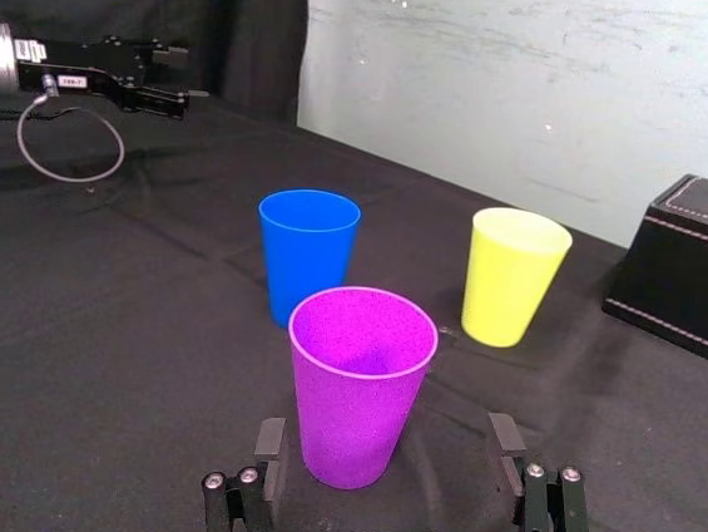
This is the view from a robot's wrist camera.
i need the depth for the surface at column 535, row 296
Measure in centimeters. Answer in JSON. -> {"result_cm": 31.7}
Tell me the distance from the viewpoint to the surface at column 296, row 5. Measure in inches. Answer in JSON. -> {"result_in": 35.4}
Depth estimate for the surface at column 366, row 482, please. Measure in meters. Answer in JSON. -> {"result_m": 0.234}
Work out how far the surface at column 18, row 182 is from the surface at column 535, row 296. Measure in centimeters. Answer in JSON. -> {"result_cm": 49.3}
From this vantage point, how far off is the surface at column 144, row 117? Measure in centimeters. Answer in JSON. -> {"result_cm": 72.2}
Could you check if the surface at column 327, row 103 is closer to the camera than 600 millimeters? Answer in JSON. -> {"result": false}
